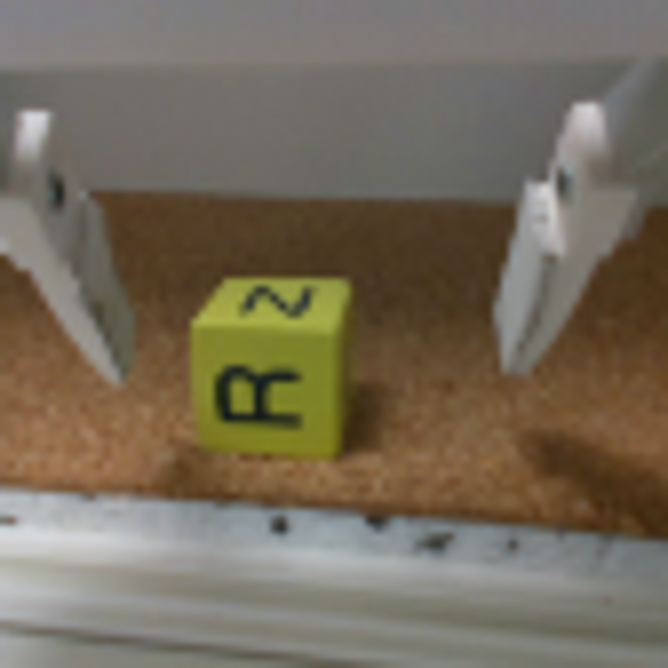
Question: What's the camera's distance to the yellow block, in centimeters? A rough figure will do. Write numbers in words.
Answer: Nineteen centimetres.

Question: From where this photo was taken, how far away is the spot at pixel (131,528), in centimeters? A rough figure will do. Write numbers in words.
Answer: Nineteen centimetres.

Question: Who's closer to the camera, the spot at pixel (163,210) or the spot at pixel (35,616)?
Answer: The spot at pixel (35,616).

